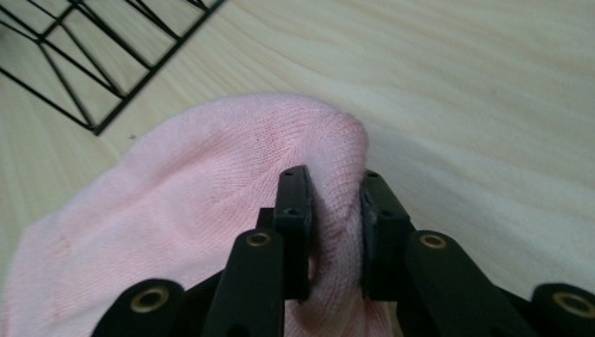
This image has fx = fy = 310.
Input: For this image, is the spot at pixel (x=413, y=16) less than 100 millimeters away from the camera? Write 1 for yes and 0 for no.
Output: 0
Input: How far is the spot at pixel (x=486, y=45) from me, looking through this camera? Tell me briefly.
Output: Estimated at 151 millimeters.
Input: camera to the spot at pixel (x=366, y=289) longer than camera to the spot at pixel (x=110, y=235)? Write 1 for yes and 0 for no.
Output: 0
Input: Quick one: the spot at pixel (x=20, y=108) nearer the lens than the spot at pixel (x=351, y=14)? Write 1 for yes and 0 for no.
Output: 0
